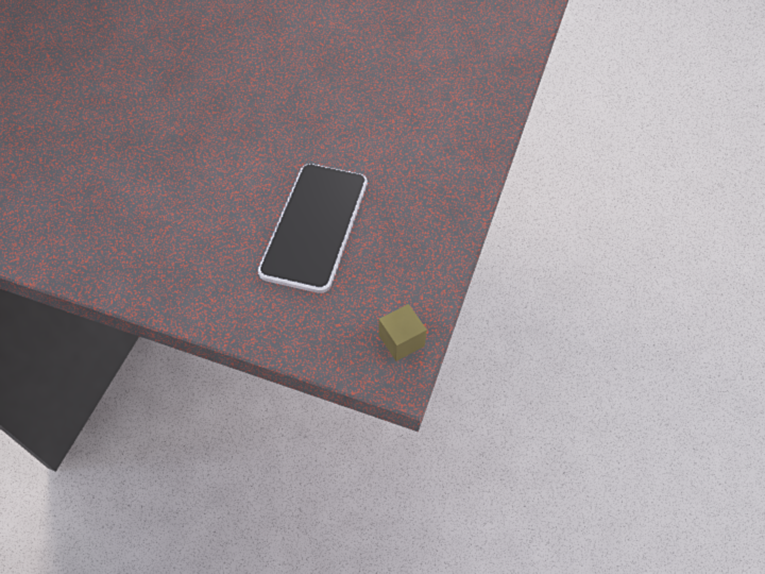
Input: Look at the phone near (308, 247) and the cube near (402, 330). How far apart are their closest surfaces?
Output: 66 mm
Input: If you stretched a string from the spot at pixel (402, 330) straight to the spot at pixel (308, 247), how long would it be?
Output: 135 mm
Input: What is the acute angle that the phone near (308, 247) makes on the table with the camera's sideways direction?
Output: 75°
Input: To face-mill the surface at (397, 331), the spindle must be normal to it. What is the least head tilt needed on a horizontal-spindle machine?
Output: 90°
